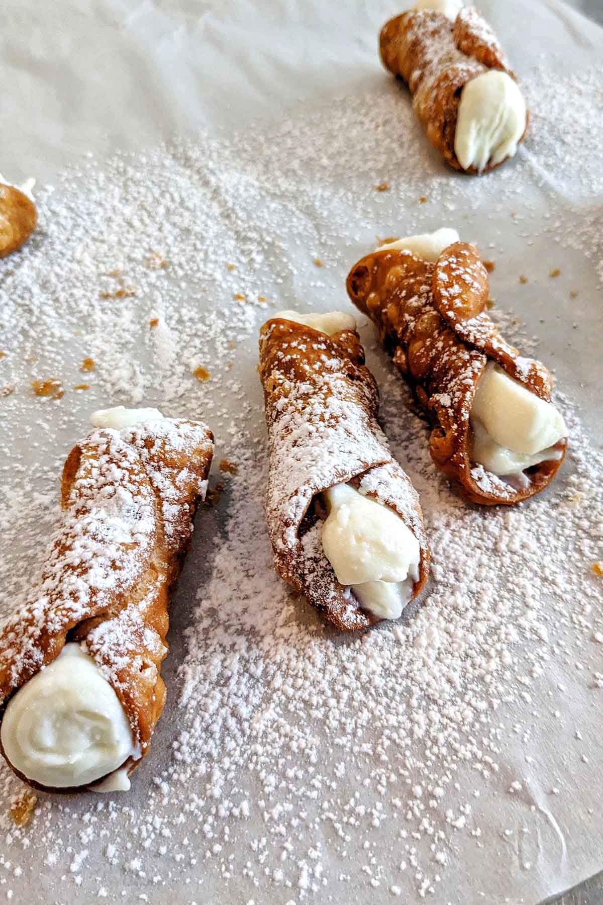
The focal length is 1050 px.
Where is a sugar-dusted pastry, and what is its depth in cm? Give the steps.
Position in the image: (335, 474)
Endpoints: (295, 311), (371, 624)
Apparent size = √((371 - 295)² + (624 - 311)²) = 322 px
Physical size ≈ 9.5 cm
Distance from the camera = focal length · physical size / apparent size = 1050 · 9.5 / 322 = 31.0 cm
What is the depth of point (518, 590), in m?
0.316
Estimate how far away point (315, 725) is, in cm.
29.5
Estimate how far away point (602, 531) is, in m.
0.327
